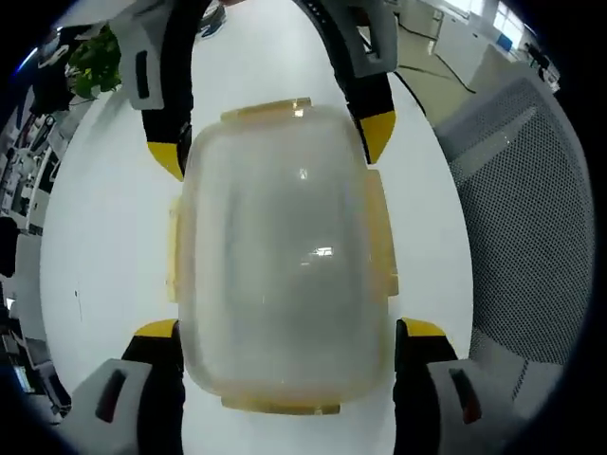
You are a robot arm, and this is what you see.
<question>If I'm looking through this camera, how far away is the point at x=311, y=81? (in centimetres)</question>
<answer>Roughly 21.0 cm.</answer>
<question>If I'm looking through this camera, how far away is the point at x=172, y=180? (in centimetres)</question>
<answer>Roughly 19.6 cm.</answer>
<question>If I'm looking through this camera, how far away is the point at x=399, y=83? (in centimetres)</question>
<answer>Roughly 19.8 cm.</answer>
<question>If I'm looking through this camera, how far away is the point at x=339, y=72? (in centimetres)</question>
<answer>Roughly 7.0 cm.</answer>
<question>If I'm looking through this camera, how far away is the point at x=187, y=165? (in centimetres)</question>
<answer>Roughly 11.4 cm.</answer>
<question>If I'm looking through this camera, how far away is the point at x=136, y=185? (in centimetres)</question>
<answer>Roughly 20.5 cm.</answer>
